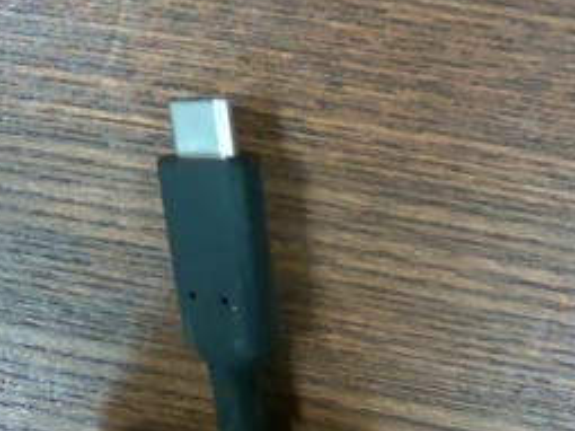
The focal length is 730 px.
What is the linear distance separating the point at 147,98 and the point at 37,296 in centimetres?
2.9

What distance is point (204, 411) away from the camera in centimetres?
9.3

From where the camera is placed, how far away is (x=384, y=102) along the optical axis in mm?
81

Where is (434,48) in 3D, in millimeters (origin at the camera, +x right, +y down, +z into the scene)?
(15, -18, 79)

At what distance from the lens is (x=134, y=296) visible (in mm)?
89

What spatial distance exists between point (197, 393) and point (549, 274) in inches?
1.75

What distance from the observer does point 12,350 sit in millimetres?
92

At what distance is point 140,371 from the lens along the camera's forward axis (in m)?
0.092

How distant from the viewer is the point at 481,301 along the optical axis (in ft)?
0.283

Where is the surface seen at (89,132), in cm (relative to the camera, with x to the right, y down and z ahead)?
(-2.3, -1.0, 8.3)

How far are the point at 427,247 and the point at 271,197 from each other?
0.019 m

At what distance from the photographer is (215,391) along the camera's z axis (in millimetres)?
88

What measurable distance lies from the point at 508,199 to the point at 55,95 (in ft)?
0.172

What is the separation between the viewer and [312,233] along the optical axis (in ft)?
0.280

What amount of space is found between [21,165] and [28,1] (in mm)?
19

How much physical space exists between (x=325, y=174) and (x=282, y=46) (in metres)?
0.015

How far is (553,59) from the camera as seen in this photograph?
0.258 ft

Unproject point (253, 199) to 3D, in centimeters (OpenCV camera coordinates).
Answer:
(-0.4, -0.2, 8.1)
